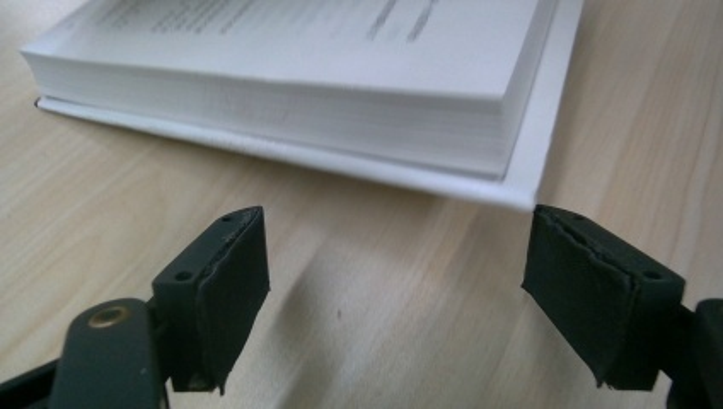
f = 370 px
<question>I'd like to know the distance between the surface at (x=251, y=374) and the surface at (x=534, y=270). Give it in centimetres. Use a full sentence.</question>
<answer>The surface at (x=251, y=374) and the surface at (x=534, y=270) are 8.5 centimetres apart.</answer>
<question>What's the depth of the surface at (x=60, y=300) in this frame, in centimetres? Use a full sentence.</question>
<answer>In this image, the depth of the surface at (x=60, y=300) is roughly 12.6 centimetres.</answer>
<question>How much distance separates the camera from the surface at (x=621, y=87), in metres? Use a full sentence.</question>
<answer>The estimated depth of the surface at (x=621, y=87) from the camera is 0.151 metres.</answer>
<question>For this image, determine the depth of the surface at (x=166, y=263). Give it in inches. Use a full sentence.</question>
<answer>Seen from the camera, the surface at (x=166, y=263) lies at a depth of 5.1 inches.</answer>
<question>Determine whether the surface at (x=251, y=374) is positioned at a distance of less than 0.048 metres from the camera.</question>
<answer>no</answer>
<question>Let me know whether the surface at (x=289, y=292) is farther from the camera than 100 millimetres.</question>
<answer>yes</answer>
